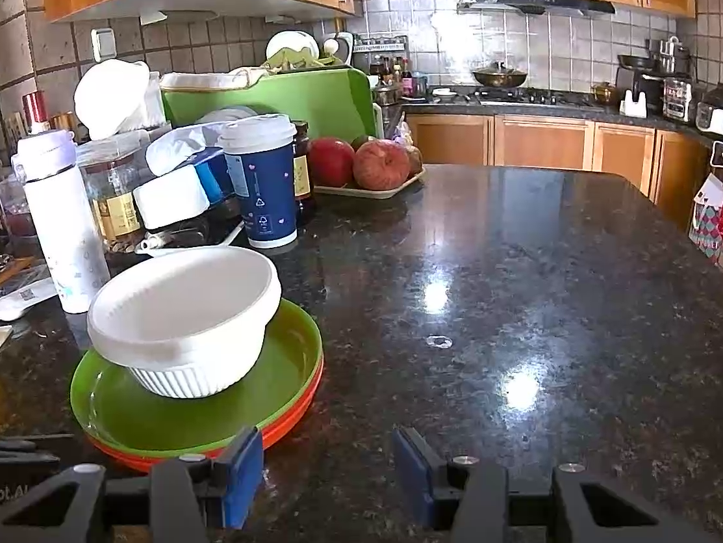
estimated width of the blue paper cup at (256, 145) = 7.0 centimetres
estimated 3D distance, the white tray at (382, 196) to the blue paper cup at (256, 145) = 23.7 centimetres
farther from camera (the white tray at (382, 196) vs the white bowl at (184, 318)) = the white tray
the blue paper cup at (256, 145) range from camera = 49.8 centimetres
